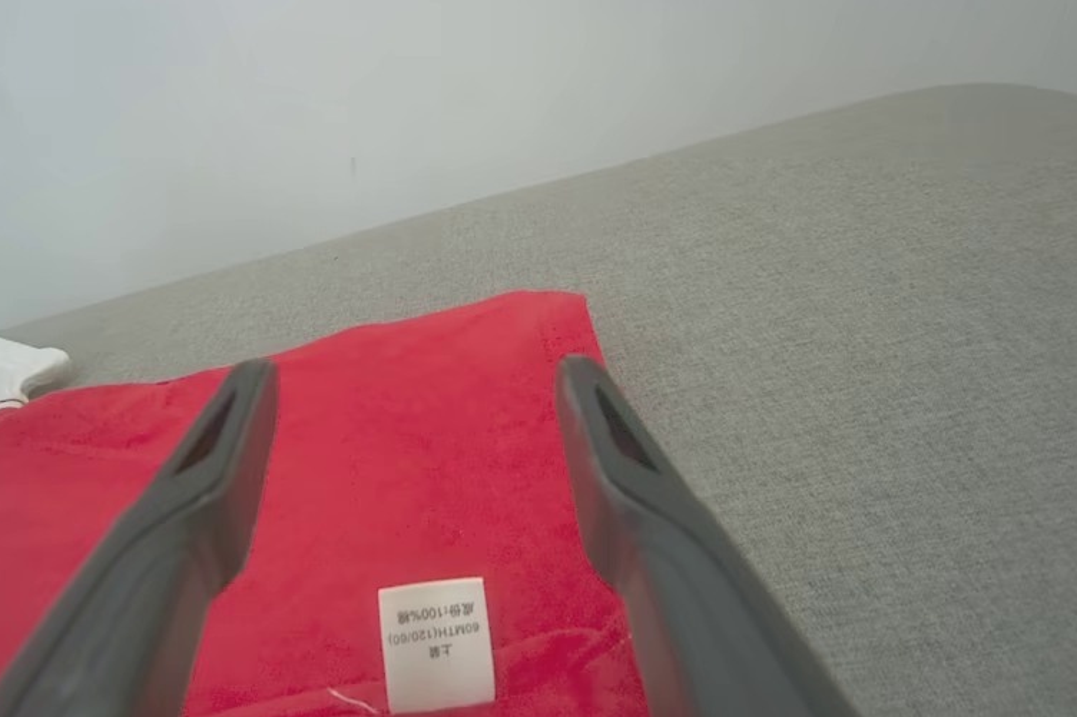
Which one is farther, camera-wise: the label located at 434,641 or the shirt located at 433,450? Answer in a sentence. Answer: I'd go with the shirt.
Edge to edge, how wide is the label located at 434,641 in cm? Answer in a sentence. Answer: It's about 2.5 cm across.
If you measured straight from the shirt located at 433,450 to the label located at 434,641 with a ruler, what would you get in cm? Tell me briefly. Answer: 7.9 cm
